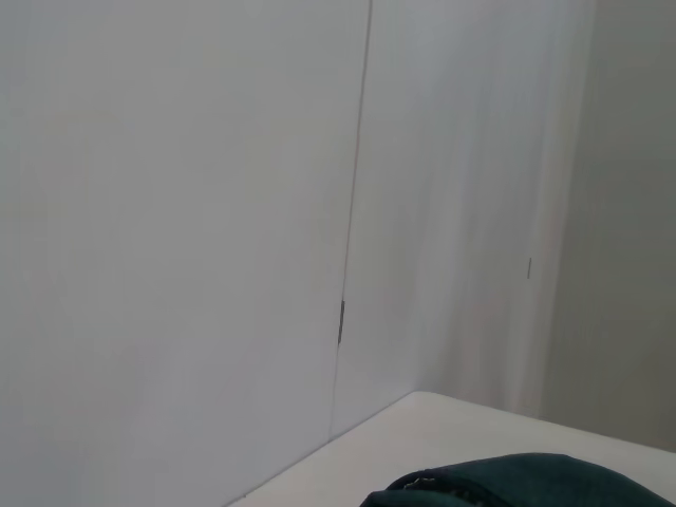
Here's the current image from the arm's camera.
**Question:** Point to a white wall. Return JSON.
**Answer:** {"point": [212, 211]}

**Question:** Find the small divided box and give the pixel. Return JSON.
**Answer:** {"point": null}

